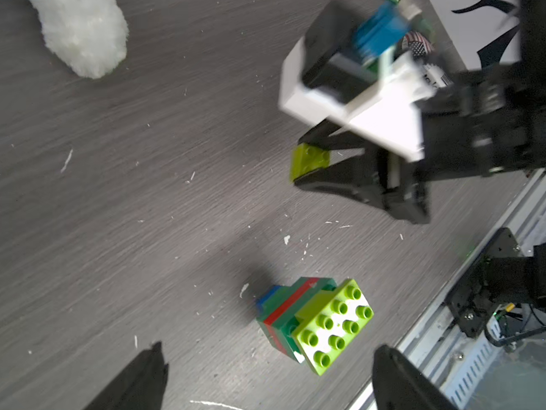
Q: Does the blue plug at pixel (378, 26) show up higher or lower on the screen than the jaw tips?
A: Higher
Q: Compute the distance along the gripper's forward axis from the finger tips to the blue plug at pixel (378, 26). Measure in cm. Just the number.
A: 7.7
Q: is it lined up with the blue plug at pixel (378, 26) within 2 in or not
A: No
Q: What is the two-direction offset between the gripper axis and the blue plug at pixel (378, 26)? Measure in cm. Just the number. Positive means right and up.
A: (4.8, 9.7)
